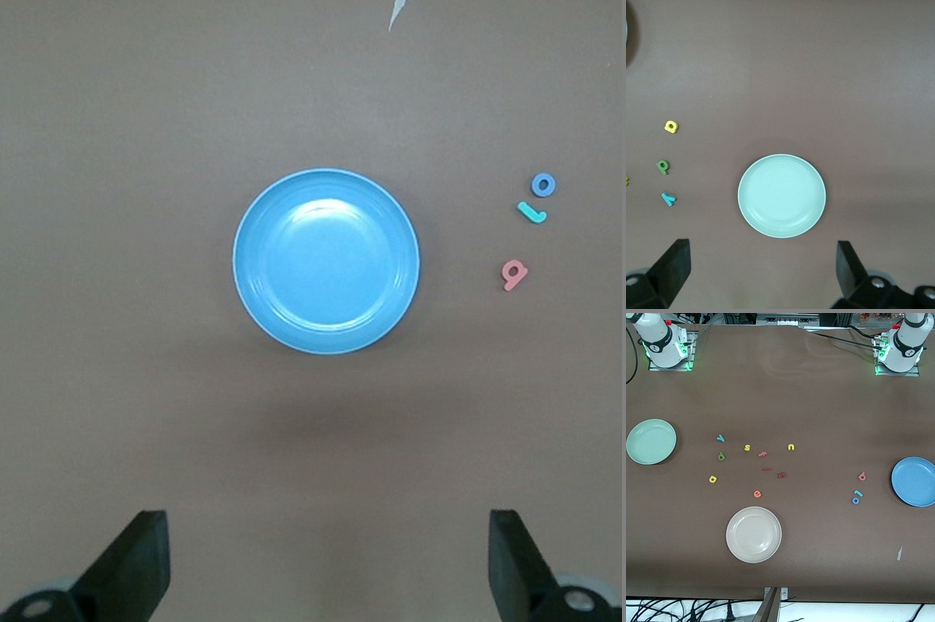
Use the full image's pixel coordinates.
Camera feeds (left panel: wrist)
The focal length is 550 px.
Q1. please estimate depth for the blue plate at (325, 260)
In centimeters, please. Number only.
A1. 59.7

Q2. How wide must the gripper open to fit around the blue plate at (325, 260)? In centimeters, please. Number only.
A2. 20.0

